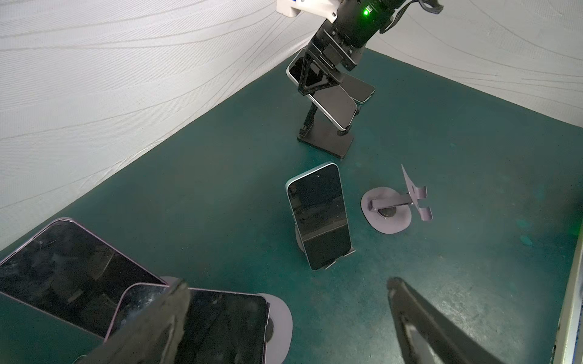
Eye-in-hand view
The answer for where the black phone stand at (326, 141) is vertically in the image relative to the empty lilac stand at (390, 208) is up.
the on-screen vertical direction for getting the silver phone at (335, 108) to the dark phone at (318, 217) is down
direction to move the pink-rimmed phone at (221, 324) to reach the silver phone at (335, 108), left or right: right
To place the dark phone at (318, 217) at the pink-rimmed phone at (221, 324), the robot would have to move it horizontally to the left in the image.
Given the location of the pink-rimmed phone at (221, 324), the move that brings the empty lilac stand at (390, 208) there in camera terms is 0.25 meters to the left, 0.09 meters down and 0.15 meters back.
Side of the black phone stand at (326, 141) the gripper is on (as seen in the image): left
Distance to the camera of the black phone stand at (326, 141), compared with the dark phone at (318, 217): farther.
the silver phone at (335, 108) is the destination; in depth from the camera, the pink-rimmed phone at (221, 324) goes farther
